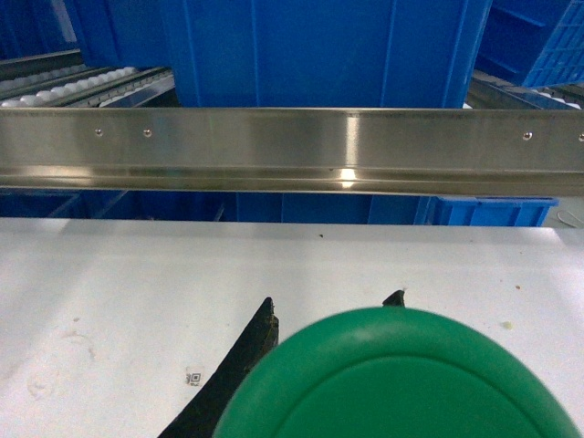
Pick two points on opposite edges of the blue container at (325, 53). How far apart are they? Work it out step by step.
Real size ≈ 31.1 cm
Edges: (171, 53), (475, 53)
Size in pixels = 475 - 171 = 304 px
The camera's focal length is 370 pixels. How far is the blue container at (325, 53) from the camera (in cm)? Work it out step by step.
Depth = focal length × real size / size in pixels = 370 × 31.1 / 304 = 37.9 cm
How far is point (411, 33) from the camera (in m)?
0.355
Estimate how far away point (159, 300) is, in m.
0.412
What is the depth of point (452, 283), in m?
0.427
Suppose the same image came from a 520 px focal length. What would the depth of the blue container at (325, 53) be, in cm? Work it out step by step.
Depth = focal length × real size / size in pixels = 520 × 31.1 / 304 = 53.2 cm
